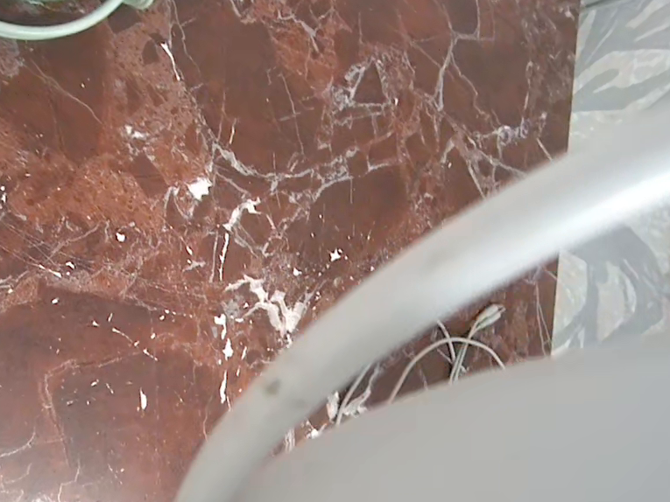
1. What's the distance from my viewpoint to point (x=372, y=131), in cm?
59.9 centimetres.
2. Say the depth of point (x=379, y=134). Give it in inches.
23.9 inches.
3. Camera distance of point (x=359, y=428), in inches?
2.9 inches.
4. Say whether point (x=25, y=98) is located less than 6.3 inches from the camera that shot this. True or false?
False.
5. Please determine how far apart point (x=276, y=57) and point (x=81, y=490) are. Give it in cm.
35.9 centimetres.
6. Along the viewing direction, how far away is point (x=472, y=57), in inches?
28.4 inches.
